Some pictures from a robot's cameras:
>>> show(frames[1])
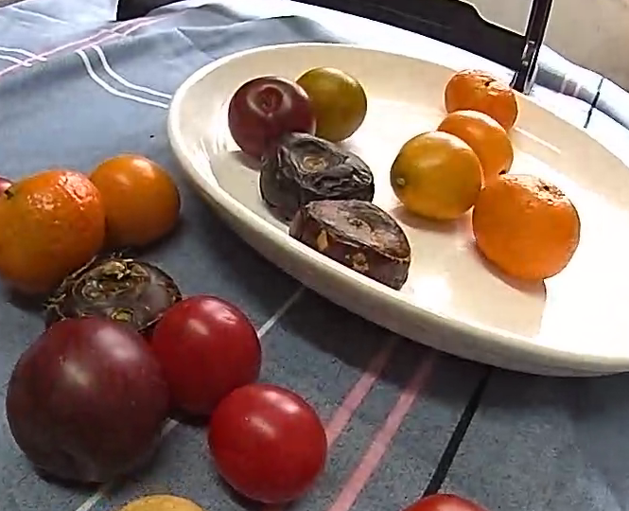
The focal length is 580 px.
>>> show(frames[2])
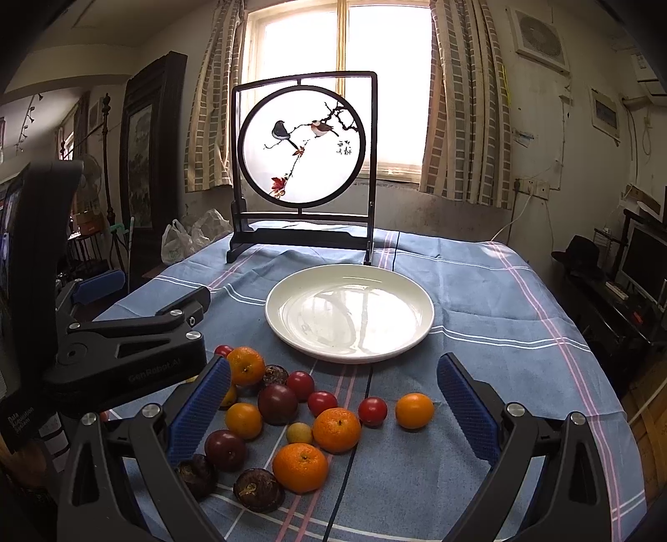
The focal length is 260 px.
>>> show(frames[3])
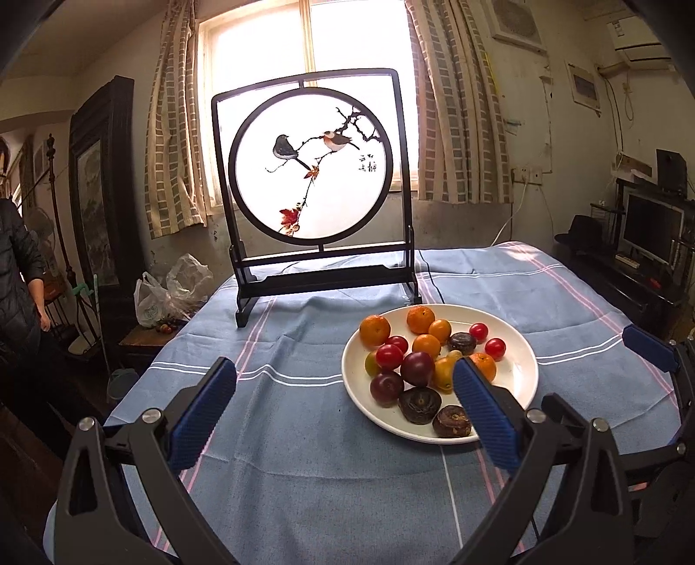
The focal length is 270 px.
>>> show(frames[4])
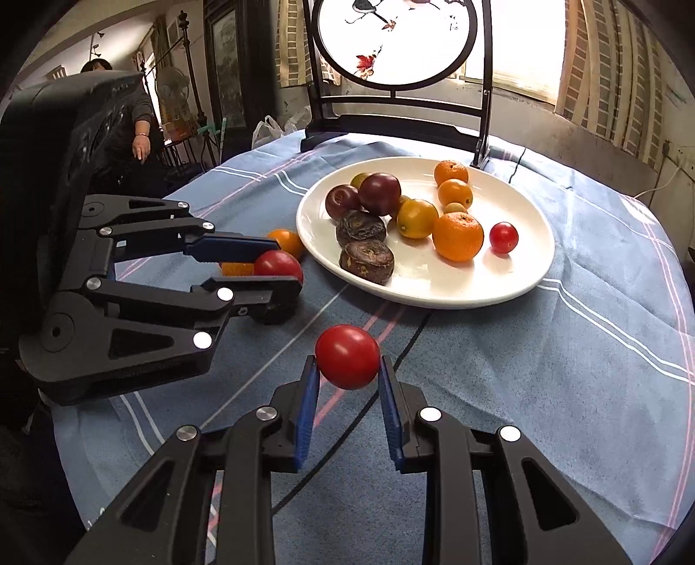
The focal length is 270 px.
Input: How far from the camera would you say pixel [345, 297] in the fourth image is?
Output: That's 21.1 cm.
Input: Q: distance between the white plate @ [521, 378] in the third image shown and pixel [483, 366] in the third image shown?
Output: Straight line: 6.4 cm.
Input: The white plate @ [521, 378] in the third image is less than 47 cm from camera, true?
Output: yes
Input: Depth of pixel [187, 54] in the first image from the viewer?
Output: It's 39.5 cm away.
